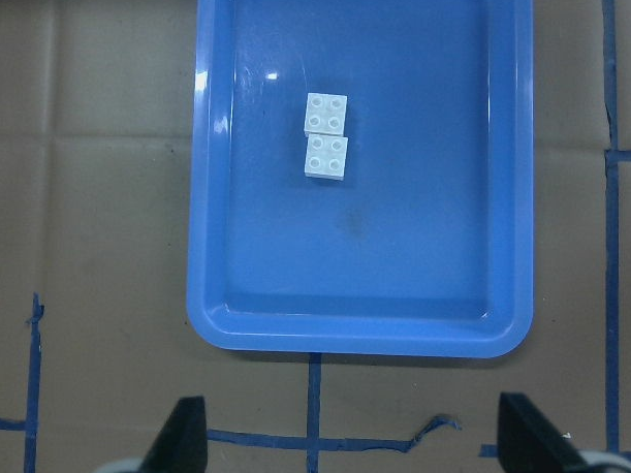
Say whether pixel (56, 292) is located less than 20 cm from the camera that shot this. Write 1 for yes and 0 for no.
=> 0
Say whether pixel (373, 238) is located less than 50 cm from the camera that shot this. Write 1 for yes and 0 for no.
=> 1
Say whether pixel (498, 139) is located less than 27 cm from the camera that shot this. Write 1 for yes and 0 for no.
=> 0
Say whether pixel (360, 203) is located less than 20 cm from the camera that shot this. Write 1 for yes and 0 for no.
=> 0
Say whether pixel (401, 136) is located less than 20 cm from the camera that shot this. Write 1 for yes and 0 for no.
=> 0
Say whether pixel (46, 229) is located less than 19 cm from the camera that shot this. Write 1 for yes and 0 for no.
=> 0
